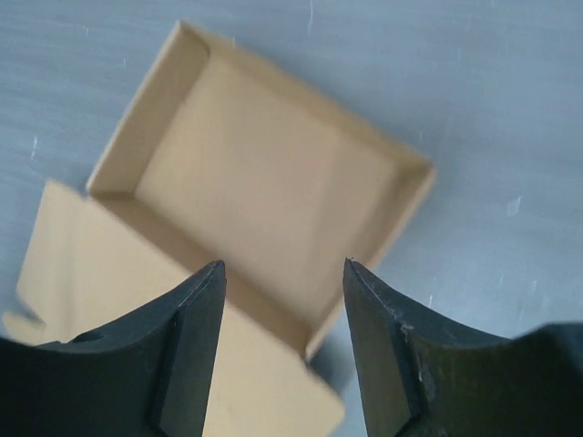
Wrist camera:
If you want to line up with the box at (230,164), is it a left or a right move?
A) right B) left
B
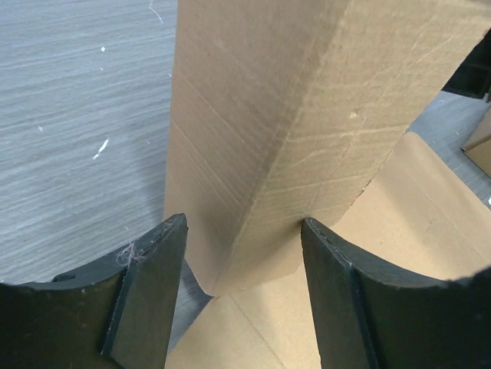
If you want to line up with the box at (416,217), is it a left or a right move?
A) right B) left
A
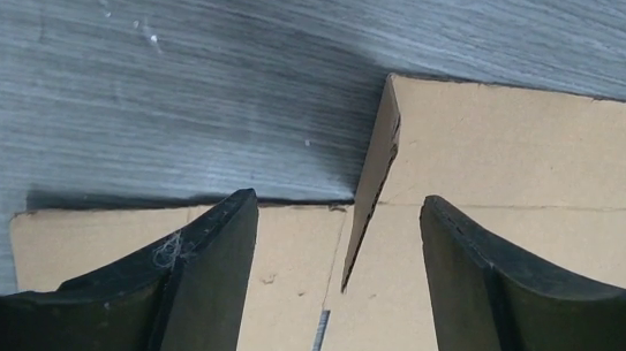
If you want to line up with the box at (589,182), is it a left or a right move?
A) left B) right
B
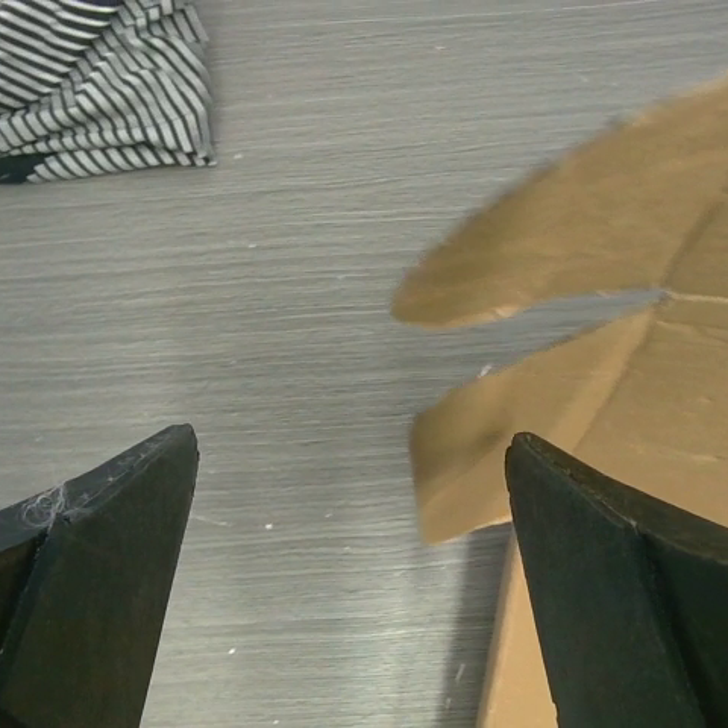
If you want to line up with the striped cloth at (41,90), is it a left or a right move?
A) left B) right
A
